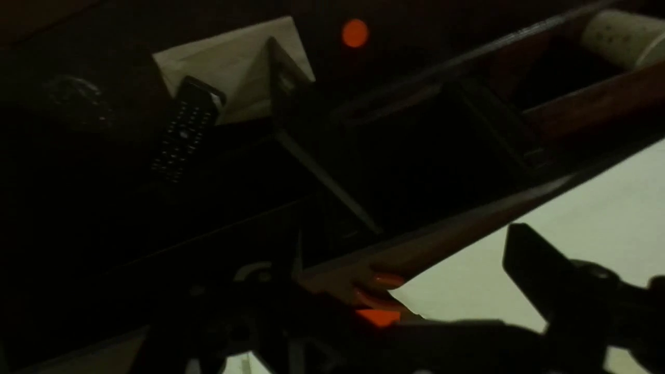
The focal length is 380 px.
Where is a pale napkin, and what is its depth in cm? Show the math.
Pixel: (229, 62)
Edges: (224, 33), (248, 119)
Size in pixels = √((248 - 224)² + (119 - 33)²) = 89 px
Physical size ≈ 11.4 cm
Distance from the camera = focal length × physical size / size in pixels = 380 × 11.4 / 89 = 48.7 cm
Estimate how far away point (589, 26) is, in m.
0.489
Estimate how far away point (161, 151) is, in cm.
53.1
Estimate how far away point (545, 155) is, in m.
0.365
